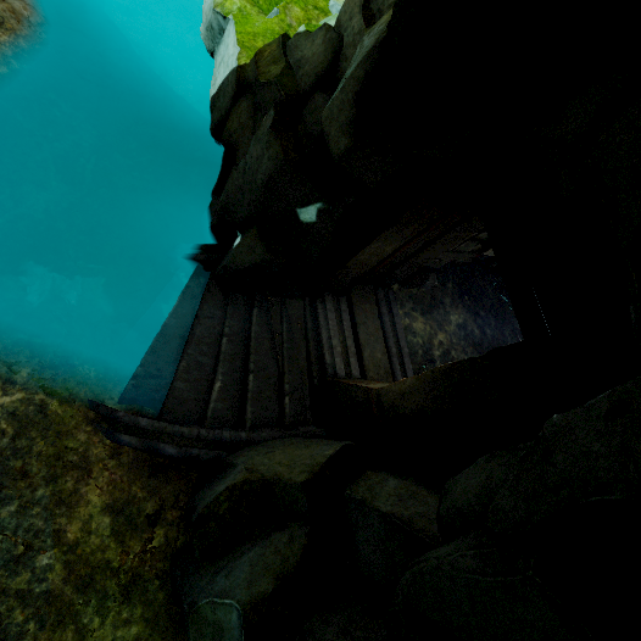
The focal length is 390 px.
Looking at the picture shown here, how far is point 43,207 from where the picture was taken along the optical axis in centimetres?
756

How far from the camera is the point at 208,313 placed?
7793 mm

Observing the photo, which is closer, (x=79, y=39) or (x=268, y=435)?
(x=268, y=435)

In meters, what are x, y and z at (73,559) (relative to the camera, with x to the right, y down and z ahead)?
(-3.36, 3.25, 5.19)

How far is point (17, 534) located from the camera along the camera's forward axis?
5.00 m

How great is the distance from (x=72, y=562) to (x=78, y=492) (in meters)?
0.87

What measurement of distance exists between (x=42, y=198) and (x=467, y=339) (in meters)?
9.68

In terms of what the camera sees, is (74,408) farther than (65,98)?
No

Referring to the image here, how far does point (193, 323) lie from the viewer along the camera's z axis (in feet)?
24.9

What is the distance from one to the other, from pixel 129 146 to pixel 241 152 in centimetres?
363

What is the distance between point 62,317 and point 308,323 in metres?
4.63

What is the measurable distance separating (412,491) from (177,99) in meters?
11.2

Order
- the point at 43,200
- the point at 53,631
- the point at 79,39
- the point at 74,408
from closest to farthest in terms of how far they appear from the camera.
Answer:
the point at 53,631 → the point at 74,408 → the point at 43,200 → the point at 79,39

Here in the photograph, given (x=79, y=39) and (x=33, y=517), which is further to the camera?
(x=79, y=39)

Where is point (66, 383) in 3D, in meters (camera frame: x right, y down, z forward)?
(-4.33, 1.06, 6.40)

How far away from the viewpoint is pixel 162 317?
25.7 feet

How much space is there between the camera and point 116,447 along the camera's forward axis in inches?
243

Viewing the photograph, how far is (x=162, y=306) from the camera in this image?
7.92m

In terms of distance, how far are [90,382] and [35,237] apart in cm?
328

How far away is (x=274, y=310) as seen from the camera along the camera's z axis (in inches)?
304

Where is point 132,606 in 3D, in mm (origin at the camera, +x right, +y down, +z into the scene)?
(-2559, 3862, 5250)

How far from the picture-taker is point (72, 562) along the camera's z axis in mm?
5172

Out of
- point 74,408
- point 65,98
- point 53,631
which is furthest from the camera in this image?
point 65,98
